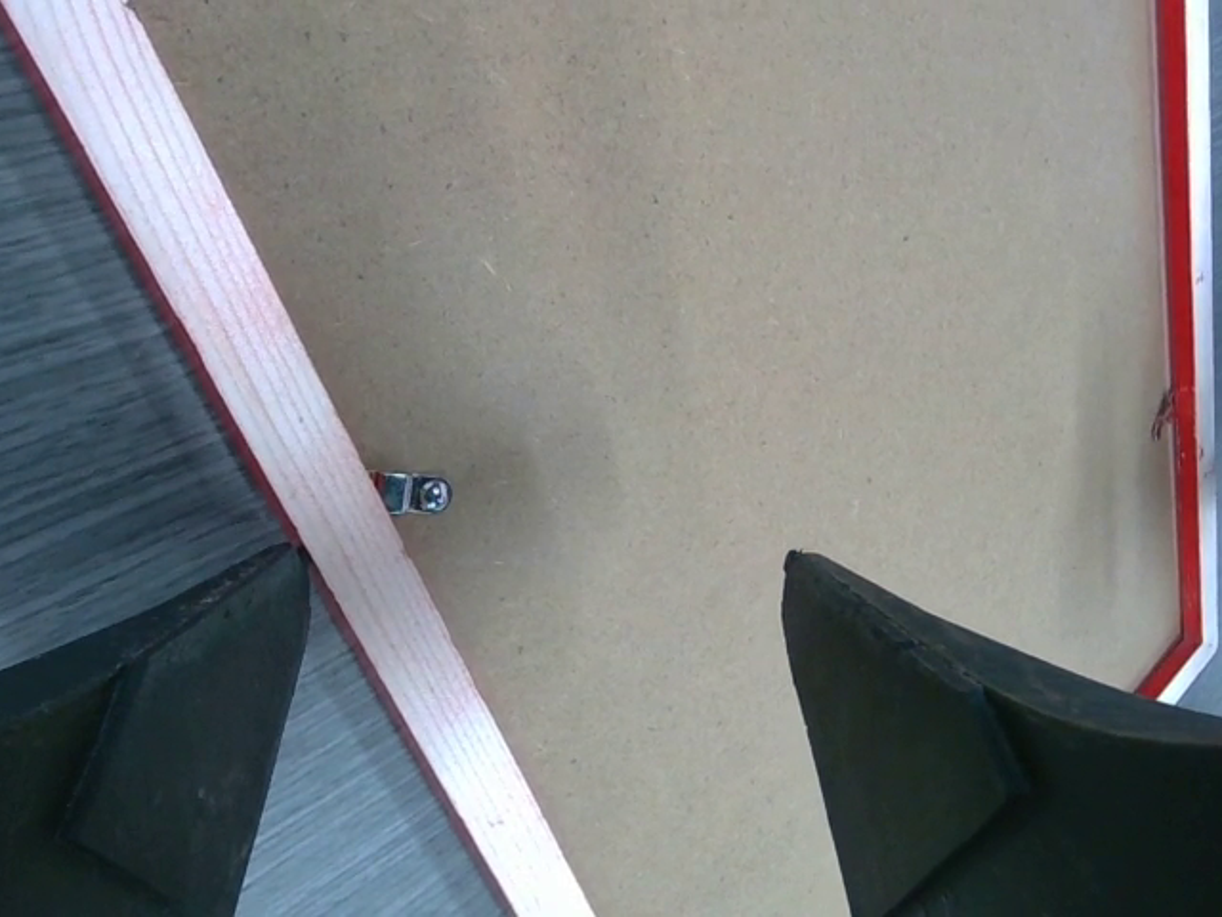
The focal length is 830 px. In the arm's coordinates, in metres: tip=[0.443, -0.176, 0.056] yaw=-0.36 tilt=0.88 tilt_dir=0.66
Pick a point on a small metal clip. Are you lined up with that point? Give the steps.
Small metal clip: at (413, 490)
Where the gripper would land if lowered straight down: (483, 536)
Gap right in the image ≈ -0.016 m
Gap up in the image ≈ 0.011 m
Image right, in the arm's axes = (cos(yaw), sin(yaw)) = (cos(-0.36), sin(-0.36)) = (0.936, -0.352)
Image up, in the arm's axes = (-sin(yaw), cos(yaw)) = (0.352, 0.936)
Move = gap right × image right + gap up × image up = -0.016 × (0.936, -0.352) + 0.011 × (0.352, 0.936) = (-0.011, 0.016) m
New position = tip + move = (0.443, -0.176) + (-0.011, 0.016) = (0.432, -0.160) m
Distance to move = √((-0.011)² + 0.016²) = 0.019 m
Lined up (within 0.02 m)? 0.019 < 0.02, so yes
